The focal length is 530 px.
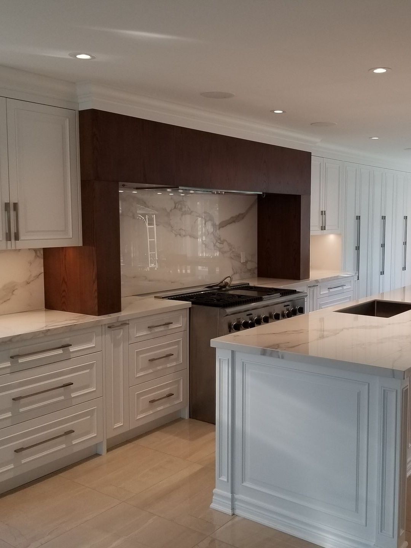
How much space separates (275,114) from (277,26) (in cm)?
197

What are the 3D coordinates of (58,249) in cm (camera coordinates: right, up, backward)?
(-101, 17, -367)

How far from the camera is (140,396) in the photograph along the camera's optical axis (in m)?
3.70

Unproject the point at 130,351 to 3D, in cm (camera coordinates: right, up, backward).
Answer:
(-51, -52, -361)

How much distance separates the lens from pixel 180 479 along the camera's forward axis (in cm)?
313

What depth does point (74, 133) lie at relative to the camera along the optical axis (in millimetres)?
3443

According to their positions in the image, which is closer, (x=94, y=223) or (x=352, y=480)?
(x=352, y=480)

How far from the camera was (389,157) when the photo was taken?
712 cm

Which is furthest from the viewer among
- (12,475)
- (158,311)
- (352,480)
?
(158,311)

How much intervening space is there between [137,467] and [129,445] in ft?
1.18

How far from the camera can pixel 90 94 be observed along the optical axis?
336 cm

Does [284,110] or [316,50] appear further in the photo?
[284,110]

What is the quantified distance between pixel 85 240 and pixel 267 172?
2095 mm

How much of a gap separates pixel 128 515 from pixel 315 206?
4.01 m

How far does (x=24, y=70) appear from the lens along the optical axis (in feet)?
10.1

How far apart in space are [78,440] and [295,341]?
5.06 ft

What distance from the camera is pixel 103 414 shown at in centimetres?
346

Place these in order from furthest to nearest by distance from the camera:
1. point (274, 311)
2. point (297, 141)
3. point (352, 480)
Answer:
point (297, 141)
point (274, 311)
point (352, 480)

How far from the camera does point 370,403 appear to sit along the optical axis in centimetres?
233

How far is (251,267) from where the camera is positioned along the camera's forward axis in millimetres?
5766

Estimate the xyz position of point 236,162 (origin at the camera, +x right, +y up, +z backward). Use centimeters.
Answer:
(27, 96, -459)

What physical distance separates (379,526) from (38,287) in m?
2.61

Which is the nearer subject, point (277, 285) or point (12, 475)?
point (12, 475)
